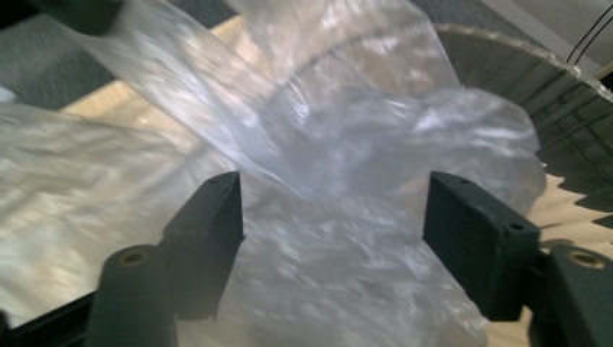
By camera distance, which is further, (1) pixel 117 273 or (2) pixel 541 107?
(2) pixel 541 107

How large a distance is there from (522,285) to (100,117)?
49.0 centimetres

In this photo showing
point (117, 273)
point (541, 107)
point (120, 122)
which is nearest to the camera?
point (117, 273)

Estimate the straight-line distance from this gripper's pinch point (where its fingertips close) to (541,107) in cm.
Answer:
16.1

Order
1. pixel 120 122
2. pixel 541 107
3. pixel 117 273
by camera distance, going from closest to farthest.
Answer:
pixel 117 273
pixel 541 107
pixel 120 122

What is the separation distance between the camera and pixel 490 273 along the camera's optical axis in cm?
7.2

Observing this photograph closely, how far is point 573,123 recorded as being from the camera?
0.585ft

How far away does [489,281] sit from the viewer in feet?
0.24

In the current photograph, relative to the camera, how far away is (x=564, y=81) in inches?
6.66

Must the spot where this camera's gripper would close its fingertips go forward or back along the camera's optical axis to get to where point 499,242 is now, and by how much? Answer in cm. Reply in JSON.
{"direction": "back", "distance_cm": 4.5}

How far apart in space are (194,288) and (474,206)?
0.07 meters

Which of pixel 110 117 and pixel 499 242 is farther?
pixel 110 117

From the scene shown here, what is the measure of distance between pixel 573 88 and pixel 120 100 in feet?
1.57

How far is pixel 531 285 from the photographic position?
0.07 meters

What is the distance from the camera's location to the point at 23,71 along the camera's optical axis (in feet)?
3.83

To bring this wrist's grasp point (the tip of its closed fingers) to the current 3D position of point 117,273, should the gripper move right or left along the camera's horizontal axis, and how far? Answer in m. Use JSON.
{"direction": "left", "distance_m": 0.045}

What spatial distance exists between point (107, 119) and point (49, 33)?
1190mm

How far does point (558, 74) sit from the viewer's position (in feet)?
0.55

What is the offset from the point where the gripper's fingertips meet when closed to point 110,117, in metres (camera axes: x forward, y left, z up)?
(0.307, 0.271, 0.081)

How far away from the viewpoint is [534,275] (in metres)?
0.07

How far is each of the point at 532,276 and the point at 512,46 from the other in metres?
0.15

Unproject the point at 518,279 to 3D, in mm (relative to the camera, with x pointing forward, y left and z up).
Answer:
(70, -48, -24)

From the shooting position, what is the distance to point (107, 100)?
0.43 meters

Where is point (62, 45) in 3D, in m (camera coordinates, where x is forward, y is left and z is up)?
(1.211, 0.945, 0.495)

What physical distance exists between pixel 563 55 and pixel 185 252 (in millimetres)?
1768

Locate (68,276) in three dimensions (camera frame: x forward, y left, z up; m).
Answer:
(0.339, 0.258, -0.113)
